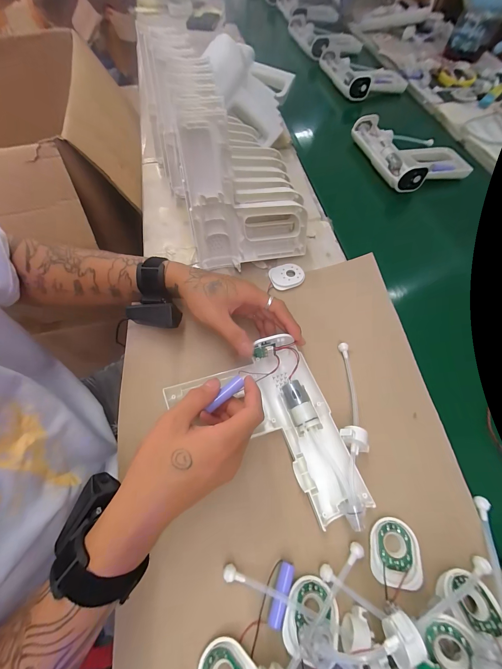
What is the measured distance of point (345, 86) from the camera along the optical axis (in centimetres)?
68.7

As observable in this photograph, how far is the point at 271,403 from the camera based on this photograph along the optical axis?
0.353 metres

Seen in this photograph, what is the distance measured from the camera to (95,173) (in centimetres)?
45.0

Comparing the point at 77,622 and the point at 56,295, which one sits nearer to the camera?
the point at 77,622

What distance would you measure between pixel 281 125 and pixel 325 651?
77.8 centimetres

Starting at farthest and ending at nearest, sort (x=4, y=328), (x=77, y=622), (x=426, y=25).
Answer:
(x=426, y=25) > (x=4, y=328) > (x=77, y=622)

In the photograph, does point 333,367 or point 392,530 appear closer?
point 392,530

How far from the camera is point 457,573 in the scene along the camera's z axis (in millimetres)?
254

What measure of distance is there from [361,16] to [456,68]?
406mm

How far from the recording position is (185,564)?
284 millimetres

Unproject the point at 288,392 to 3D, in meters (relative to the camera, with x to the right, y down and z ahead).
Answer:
(0.047, 0.072, 0.328)

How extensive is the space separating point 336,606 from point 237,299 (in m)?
0.330

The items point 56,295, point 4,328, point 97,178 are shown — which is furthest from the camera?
point 97,178

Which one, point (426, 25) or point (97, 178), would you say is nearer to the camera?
point (97, 178)

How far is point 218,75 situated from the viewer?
20.01 inches

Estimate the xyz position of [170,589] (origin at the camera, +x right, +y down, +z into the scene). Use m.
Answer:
(-0.085, 0.270, 0.280)

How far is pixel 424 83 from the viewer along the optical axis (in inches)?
28.75

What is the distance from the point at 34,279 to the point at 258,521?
15.58 inches

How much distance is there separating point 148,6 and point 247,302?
53.56 inches

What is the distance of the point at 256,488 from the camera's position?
318mm

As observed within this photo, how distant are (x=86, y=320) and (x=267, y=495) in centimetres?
68.5

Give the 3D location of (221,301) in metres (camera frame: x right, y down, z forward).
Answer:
(-0.036, -0.040, 0.327)

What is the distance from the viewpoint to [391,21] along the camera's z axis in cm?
81.1
